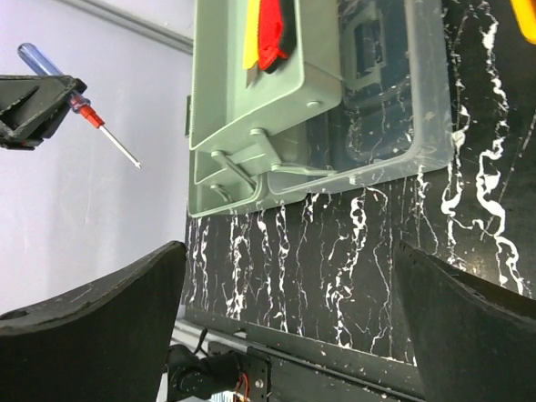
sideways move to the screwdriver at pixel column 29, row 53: left by 280 millimeters
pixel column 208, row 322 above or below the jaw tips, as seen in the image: below
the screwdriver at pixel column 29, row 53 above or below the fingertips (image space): above
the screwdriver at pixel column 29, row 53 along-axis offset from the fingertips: 287 millimeters
